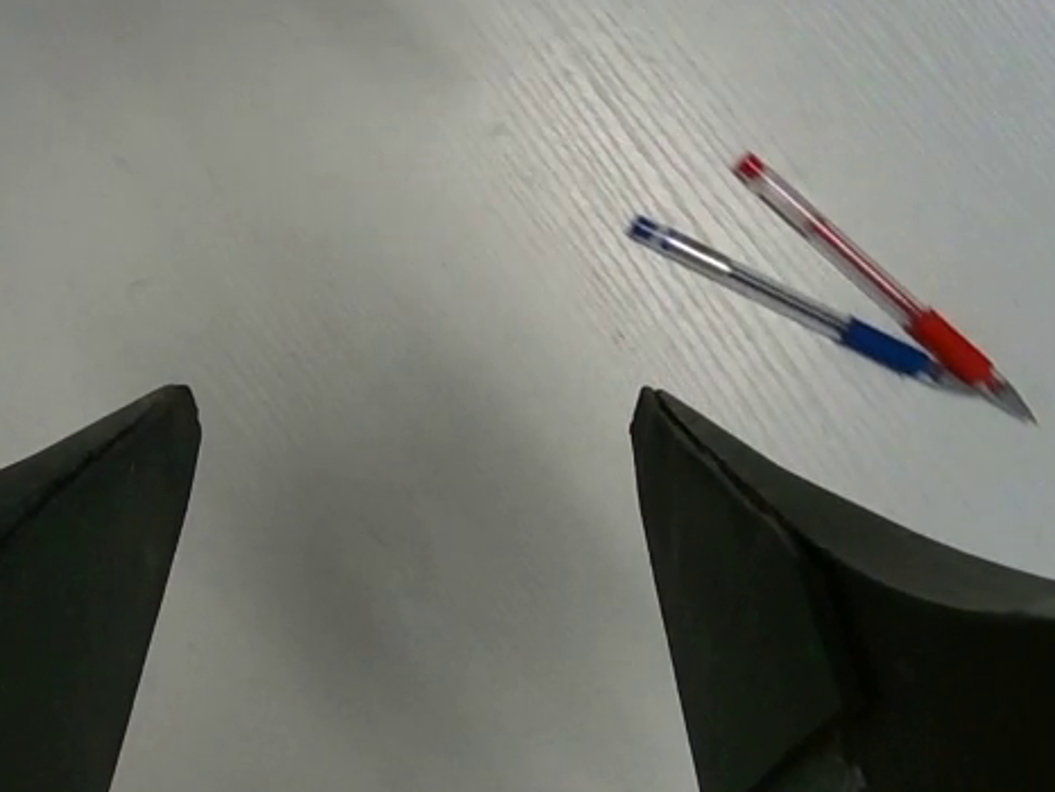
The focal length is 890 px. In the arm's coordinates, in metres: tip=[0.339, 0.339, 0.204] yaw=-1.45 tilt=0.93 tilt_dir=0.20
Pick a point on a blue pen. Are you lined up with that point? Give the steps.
Blue pen: at (693, 254)
Going straight down, the gripper lands at: (490, 374)
Gap right in the picture: about 0.074 m
Gap up in the picture: about 0.044 m
Picture right, in the arm's axes = (cos(yaw), sin(yaw)) = (cos(-1.45), sin(-1.45)) = (0.121, -0.993)
Picture up, in the arm's axes = (-sin(yaw), cos(yaw)) = (0.993, 0.121)
Move = gap right * picture right + gap up * picture up = 0.074 * (0.121, -0.993) + 0.044 * (0.993, 0.121) = (0.053, -0.068) m
Goal = tip + move = (0.339, 0.339) + (0.053, -0.068) = (0.392, 0.271) m
Distance to move = sqrt(0.053^2 + (-0.068)^2) = 0.086 m
Lined up (within 0.02 m)? 0.086 >= 0.02, so no
